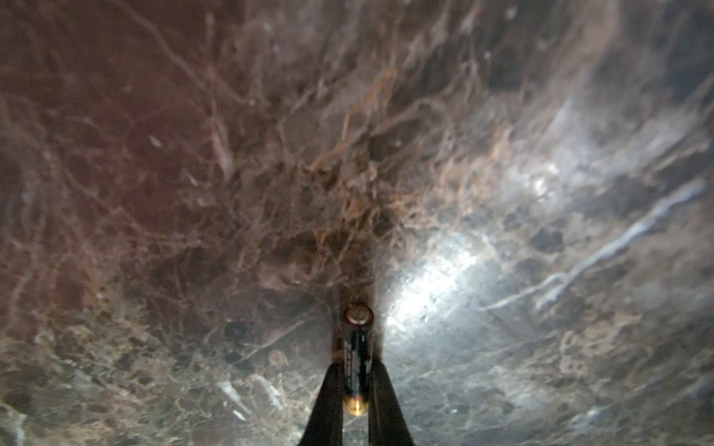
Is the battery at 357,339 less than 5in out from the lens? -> Yep.
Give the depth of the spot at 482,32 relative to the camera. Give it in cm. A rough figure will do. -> About 5cm.
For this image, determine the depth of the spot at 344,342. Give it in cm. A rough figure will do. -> About 9cm.
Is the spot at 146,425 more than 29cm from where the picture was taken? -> Nope.
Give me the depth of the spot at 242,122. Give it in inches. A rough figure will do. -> About 2in.
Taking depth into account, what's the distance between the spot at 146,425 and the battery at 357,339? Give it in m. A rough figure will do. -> About 0.12m.
